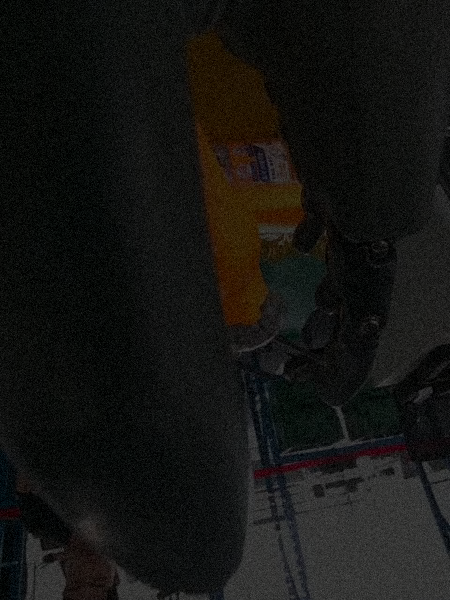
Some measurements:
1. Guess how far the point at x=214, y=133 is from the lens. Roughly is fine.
Approximately 35cm.
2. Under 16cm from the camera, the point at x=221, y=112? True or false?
false
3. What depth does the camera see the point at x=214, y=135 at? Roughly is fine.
Its depth is about 35cm.
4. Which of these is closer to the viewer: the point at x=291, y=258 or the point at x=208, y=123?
The closer one is the point at x=208, y=123.
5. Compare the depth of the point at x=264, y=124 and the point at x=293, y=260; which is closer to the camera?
the point at x=264, y=124
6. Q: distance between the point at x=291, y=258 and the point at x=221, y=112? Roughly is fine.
Around 27cm.
